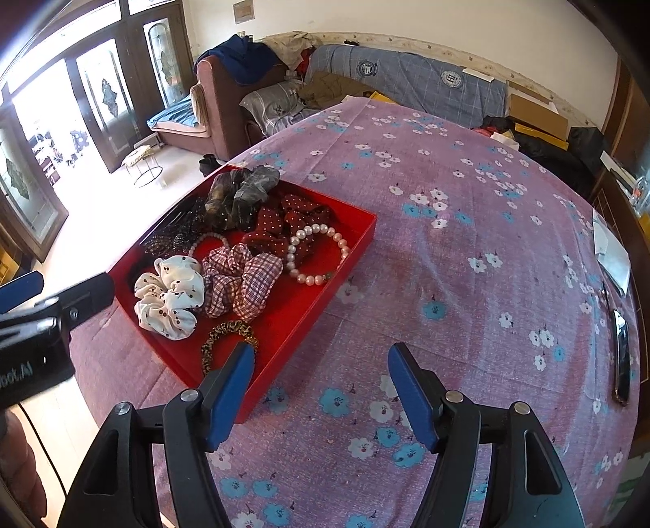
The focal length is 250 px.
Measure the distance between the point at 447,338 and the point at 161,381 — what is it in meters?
0.278

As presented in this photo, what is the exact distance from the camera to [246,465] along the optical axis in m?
0.154

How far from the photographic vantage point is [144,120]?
213.3cm

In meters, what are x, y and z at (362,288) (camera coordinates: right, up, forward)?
(0.040, -0.008, 0.244)

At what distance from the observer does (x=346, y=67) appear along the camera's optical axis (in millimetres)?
1272

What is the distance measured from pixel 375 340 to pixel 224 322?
0.456 ft

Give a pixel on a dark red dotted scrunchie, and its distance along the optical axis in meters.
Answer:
(288, 221), 0.257 meters

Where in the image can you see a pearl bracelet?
(317, 253)

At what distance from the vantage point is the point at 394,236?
280mm

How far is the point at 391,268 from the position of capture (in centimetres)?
25.6

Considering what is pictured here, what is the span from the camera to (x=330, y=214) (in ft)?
0.916

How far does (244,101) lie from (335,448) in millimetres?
1885

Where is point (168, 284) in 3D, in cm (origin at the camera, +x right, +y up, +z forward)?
(-14.6, -0.4, 20.6)

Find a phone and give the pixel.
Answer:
[620, 361]

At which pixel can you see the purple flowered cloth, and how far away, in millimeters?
(466, 243), 273 millimeters

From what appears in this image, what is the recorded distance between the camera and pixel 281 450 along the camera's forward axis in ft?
0.536

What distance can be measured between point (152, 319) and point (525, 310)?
397 mm

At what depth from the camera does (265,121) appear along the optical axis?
1346 millimetres

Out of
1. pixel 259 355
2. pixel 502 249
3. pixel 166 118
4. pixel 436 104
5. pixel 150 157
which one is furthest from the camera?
pixel 150 157

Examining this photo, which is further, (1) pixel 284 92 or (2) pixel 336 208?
(1) pixel 284 92

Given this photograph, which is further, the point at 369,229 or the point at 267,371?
the point at 369,229
